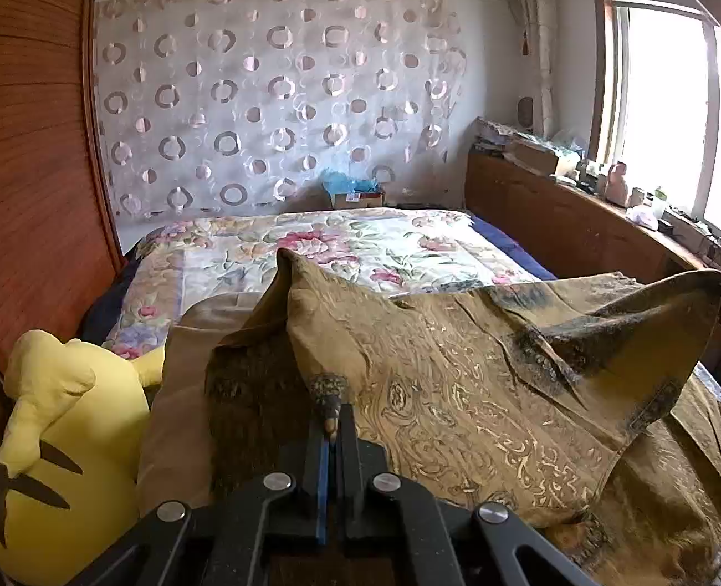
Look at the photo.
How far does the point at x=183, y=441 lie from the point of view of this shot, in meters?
The depth is 0.177 m.

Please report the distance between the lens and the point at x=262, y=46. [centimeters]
Around 144.2 cm.

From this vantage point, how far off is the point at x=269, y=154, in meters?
1.779 m or so.

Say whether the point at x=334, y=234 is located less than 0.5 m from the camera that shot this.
no

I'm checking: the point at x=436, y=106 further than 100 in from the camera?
no

